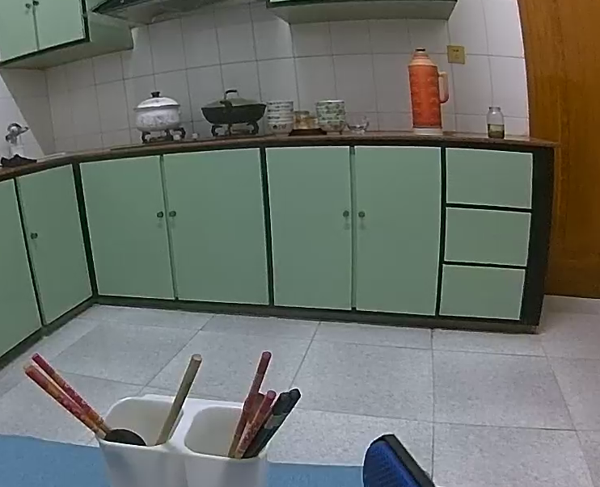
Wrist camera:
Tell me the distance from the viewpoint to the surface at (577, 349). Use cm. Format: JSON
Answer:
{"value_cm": 191}
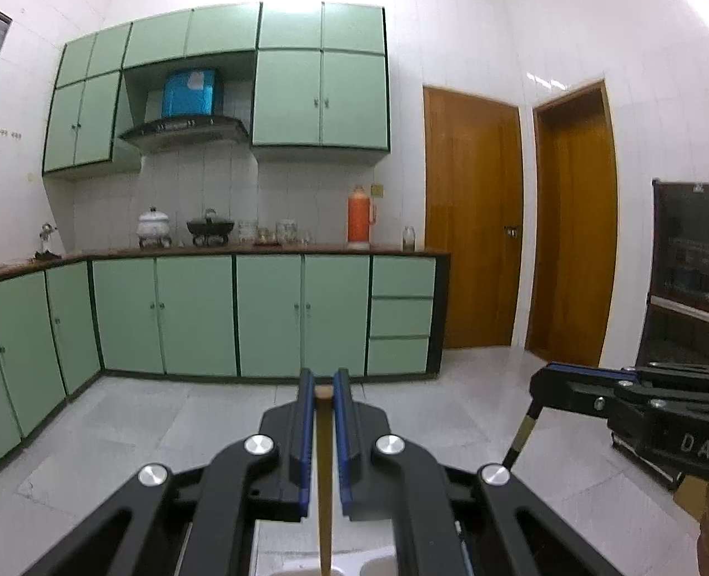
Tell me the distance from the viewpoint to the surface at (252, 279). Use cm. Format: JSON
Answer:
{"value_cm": 183}
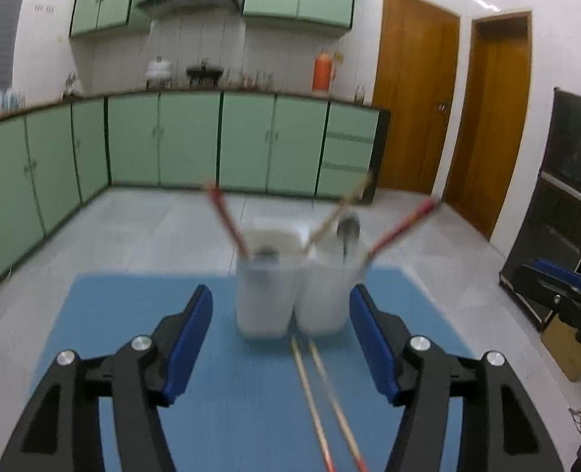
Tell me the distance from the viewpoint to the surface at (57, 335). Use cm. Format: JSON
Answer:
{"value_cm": 25}
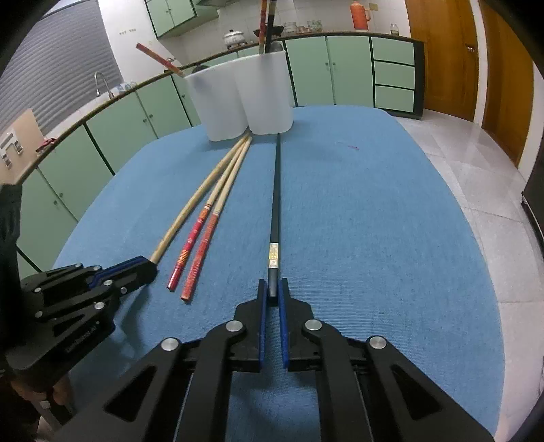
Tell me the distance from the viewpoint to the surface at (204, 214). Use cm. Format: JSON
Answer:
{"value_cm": 19}
